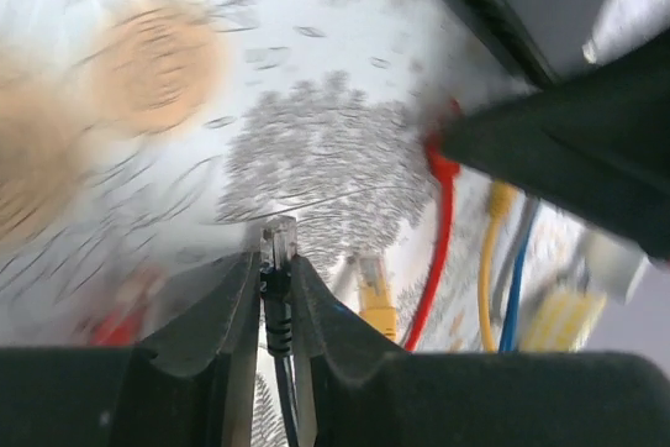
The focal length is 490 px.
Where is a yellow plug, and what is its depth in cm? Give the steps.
Pixel: (376, 310)
Endpoints: (360, 299), (390, 297)
Size in the image = √((390 - 360)² + (299 - 297)²) = 30 px
Real size ≈ 1.3 cm
Distance from the camera = focal length · real size / size in the image = 490 · 1.3 / 30 = 21.2 cm
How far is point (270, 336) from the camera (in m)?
0.154
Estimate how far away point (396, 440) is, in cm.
3.4
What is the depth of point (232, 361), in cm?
7.5
